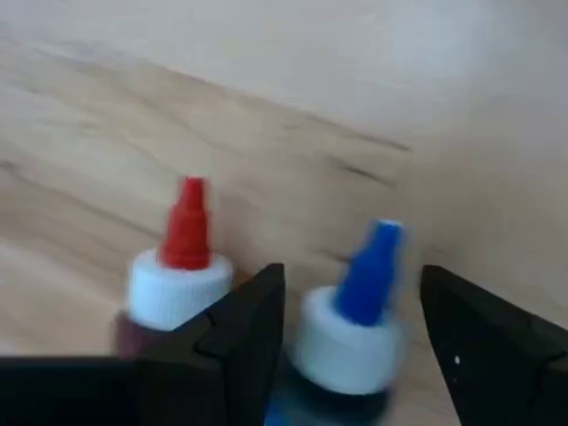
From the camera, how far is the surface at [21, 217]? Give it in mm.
Estimated at 161 millimeters.

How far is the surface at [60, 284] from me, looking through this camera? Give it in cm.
Approximately 16.1 centimeters.

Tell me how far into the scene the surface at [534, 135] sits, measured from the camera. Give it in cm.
That's 9.3 centimeters.

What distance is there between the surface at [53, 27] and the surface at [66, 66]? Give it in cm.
The distance is about 1.3 centimeters.

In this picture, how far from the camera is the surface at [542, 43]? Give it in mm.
Its depth is about 89 millimeters.

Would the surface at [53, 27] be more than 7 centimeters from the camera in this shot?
Yes

